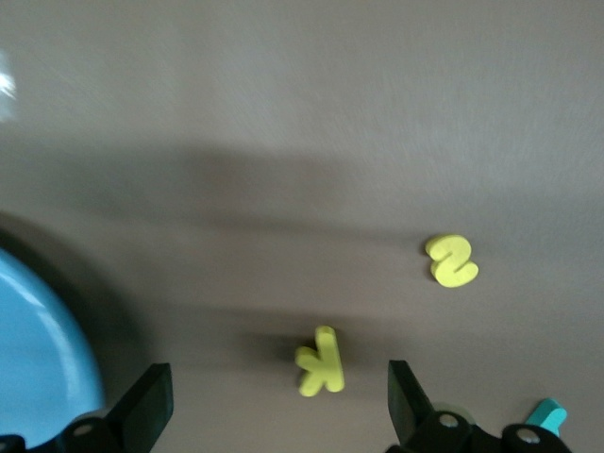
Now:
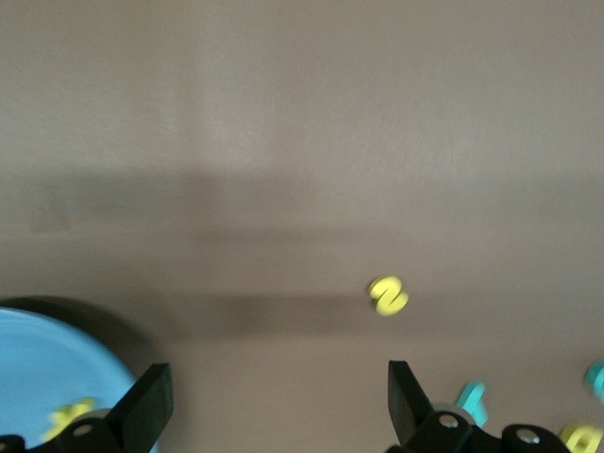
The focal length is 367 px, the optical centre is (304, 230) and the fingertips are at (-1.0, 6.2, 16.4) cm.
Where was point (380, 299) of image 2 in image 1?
[442, 262]
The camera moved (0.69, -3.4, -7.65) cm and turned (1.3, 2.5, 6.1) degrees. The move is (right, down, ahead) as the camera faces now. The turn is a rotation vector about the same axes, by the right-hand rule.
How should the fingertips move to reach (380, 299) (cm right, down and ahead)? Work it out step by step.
In image 1: (442, 262)
Lens distortion: small
Corrected for the turn = (442, 262) rotated by (-1.3, -2.5, -6.1) degrees = (427, 256)
Disparity in x = 427 - 380 = 47 px
Pixels from centre = 427 - 304 = 123 px
Depth = (focal length · move right - pixels from centre · move ahead) / disparity = (367 · 0.69 - 123 · (-7.65)) / 47 = (253.23 - (-940.95)) / 47 = 1194.18 / 47 = 25.4 cm
Right of the camera = (x - centre x) · depth / focal length = (380 - 304) · 25.4 / 367 = 5.3 cm
Down from the camera = (y - centre y) · depth / focal length = (299 - 230) · 25.4 / 367 = 4.8 cm
Offset = (right, down, depth) - fingertips = (5.3, 4.8, 25.4) - (-1.0, 6.2, 16.4) = (6.3, -1.4, 9.0) cm
Would closing now pinch that exact spot? no
